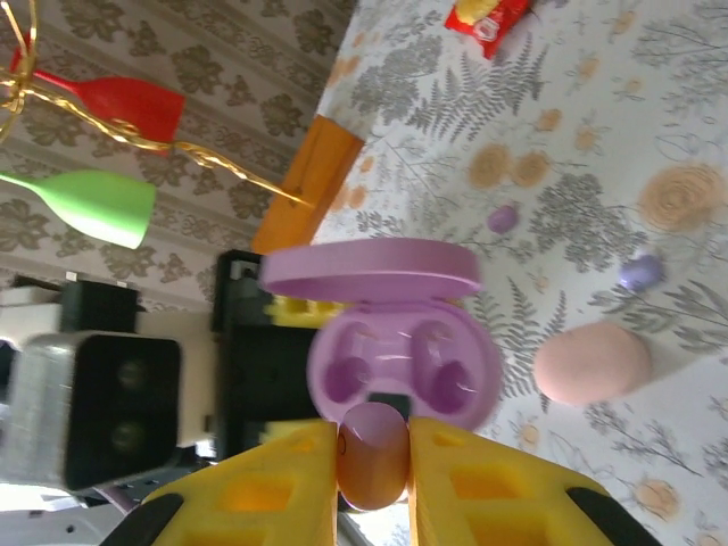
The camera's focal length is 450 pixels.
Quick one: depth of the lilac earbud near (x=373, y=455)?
about 83 mm
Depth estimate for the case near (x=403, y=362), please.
about 124 mm
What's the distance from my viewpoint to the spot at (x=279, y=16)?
about 671 mm
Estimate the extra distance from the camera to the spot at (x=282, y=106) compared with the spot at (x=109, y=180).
about 191 mm
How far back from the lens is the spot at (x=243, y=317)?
about 165 mm
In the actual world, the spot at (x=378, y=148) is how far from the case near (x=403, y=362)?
about 410 mm
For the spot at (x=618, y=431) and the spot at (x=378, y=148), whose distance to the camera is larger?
the spot at (x=378, y=148)
